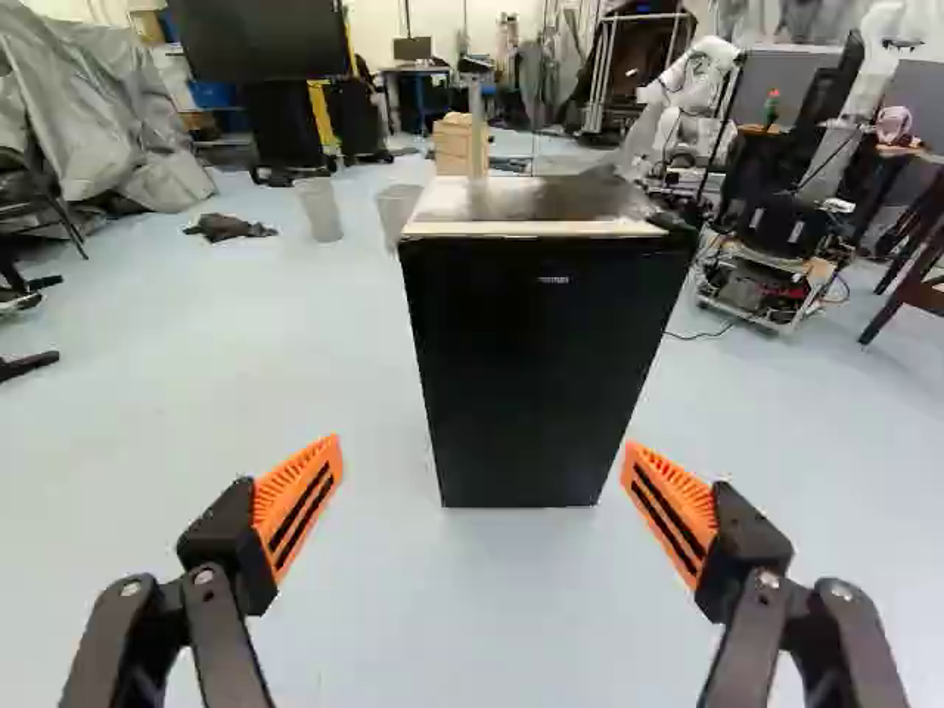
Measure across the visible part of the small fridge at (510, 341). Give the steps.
Real size ≈ 46.1 cm
Endpoints: (414, 345), (663, 335)
Size in the image = sqrt((663 - 414)^2 + (345 - 335)^2) = 249 px
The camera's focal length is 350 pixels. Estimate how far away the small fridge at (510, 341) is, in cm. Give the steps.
Depth = focal length * real size / size in the image = 350 * 46.1 / 249 = 64.8 cm
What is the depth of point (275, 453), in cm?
116.5
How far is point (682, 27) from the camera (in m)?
3.800
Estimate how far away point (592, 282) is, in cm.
57.6
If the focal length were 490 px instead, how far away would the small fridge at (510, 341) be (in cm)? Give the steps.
Depth = focal length * real size / size in the image = 490 * 46.1 / 249 = 90.7 cm
